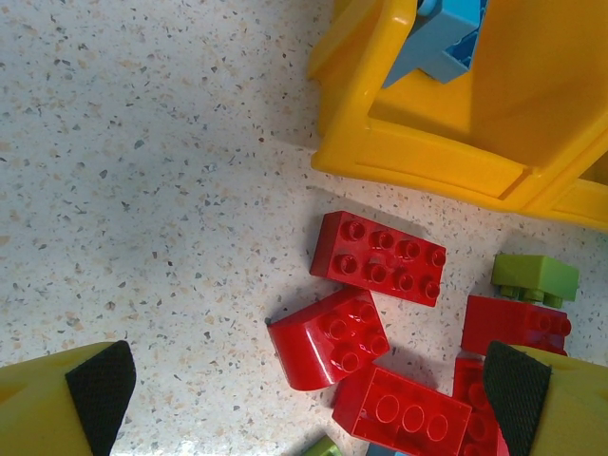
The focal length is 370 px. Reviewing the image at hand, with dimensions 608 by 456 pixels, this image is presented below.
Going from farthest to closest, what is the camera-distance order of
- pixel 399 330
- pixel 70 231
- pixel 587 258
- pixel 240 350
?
pixel 587 258, pixel 399 330, pixel 240 350, pixel 70 231

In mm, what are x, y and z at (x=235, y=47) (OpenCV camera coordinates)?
(-33, -85, 174)

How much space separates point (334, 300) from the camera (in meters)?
0.175

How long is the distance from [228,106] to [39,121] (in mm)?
75

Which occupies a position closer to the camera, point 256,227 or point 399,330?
point 256,227

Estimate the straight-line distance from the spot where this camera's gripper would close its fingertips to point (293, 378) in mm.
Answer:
83

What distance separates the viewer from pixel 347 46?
0.488 feet

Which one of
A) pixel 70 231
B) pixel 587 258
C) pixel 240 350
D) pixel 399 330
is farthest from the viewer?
pixel 587 258

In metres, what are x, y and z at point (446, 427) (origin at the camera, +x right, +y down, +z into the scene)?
(0.070, 0.099, 0.180)

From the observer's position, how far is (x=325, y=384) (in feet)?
0.531

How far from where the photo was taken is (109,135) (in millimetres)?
152

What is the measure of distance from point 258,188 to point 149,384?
96mm

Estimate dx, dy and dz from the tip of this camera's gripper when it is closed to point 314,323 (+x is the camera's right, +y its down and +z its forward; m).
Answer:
(0.004, 0.008, 0.068)

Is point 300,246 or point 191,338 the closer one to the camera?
point 191,338

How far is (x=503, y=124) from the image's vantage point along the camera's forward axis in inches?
7.93

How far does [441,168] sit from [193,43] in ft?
0.417

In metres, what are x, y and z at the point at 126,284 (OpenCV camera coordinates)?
(-0.073, 0.023, 0.151)

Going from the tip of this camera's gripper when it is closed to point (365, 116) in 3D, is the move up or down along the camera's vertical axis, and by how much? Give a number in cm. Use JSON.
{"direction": "up", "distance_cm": 7.6}

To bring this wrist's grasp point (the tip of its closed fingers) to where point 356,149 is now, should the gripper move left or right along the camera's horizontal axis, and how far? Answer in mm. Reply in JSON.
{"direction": "right", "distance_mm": 20}

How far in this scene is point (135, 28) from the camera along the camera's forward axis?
158 millimetres

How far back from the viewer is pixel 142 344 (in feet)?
0.498

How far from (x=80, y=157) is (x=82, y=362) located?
101 millimetres

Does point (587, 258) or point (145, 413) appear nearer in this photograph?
point (145, 413)

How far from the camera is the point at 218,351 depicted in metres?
0.163

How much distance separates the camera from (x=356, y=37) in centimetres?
14.1

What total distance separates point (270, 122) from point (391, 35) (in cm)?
7.6
